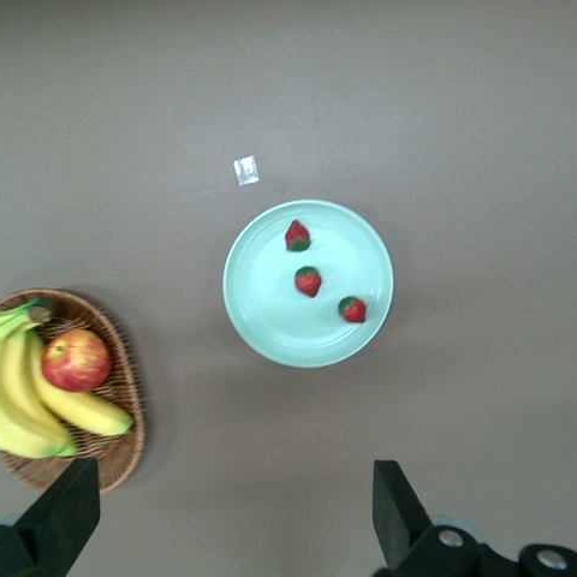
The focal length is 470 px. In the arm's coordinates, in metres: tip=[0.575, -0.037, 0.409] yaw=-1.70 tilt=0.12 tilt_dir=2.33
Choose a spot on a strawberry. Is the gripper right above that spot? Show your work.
Strawberry: pixel (296, 237)
Spot straight below the gripper: (285, 282)
Offset right in the image ≈ 0.015 m
Offset up in the image ≈ 0.055 m
Image right, in the arm's axes = (cos(yaw), sin(yaw)) = (cos(-1.70), sin(-1.70)) = (-0.129, -0.992)
Image up, in the arm's axes = (-sin(yaw), cos(yaw)) = (0.992, -0.129)
Move = offset right · image right + offset up · image up = 0.015 · (-0.129, -0.992) + 0.055 · (0.992, -0.129) = (0.053, -0.022) m
New position = tip + move = (0.575, -0.037) + (0.053, -0.022) = (0.628, -0.059) m
Length of the move = √(0.053² + (-0.022)²) = 0.057 m
Lined up (within 0.02 m)? 0.057 ≥ 0.02, so no
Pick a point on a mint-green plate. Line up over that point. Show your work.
Mint-green plate: pixel (293, 329)
Spot straight below the gripper: (285, 282)
Offset right in the image ≈ 0.010 m
Offset up in the image ≈ -0.059 m
Image right, in the arm's axes = (cos(yaw), sin(yaw)) = (cos(-1.70), sin(-1.70)) = (-0.129, -0.992)
Image up, in the arm's axes = (-sin(yaw), cos(yaw)) = (0.992, -0.129)
Move = offset right · image right + offset up · image up = 0.010 · (-0.129, -0.992) + (-0.059) · (0.992, -0.129) = (-0.060, -0.002) m
New position = tip + move = (0.575, -0.037) + (-0.060, -0.002) = (0.515, -0.039) m
Length of the move = √((-0.060)² + (-0.002)²) = 0.060 m
Lined up before moving (within 0.02 m)? 0.060 ≥ 0.02, so no
